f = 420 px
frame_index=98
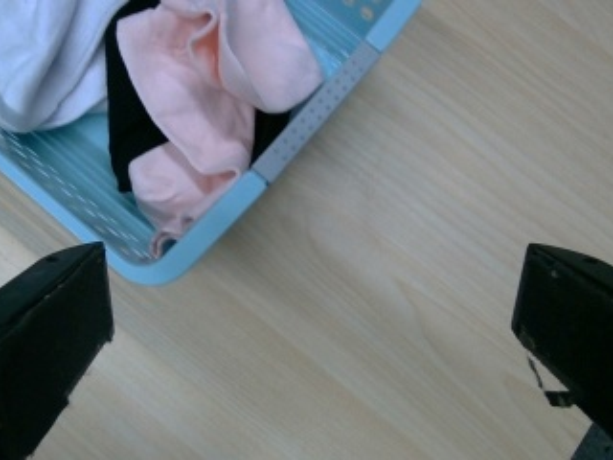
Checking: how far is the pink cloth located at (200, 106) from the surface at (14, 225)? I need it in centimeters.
13.2 centimeters.
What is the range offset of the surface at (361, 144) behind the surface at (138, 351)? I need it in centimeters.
3.6 centimeters.
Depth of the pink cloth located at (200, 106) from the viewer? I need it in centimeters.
22.9 centimeters.
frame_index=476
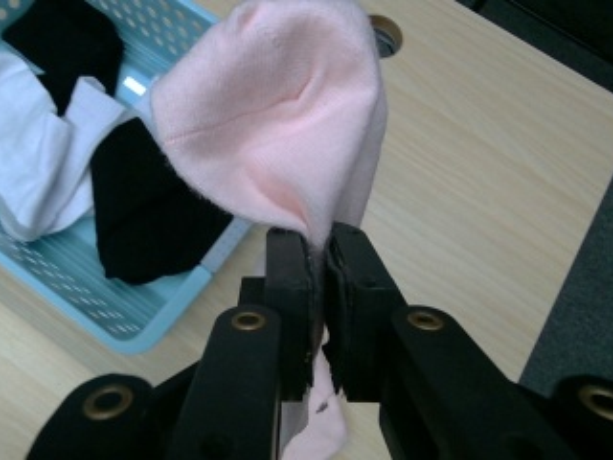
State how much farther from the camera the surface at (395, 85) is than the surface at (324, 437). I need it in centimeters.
8.4 centimeters.
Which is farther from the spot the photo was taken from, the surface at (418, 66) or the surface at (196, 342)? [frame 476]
The surface at (418, 66).
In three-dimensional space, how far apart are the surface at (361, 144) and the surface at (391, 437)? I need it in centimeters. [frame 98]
17.8 centimeters.
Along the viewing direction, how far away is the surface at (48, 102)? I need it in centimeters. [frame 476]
30.4 centimeters.
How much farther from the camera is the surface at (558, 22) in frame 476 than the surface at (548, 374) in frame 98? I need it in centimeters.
107.3 centimeters.
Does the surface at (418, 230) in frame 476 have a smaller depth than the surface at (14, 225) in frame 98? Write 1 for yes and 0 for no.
0
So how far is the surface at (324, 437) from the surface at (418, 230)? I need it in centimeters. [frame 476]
17.9 centimeters.
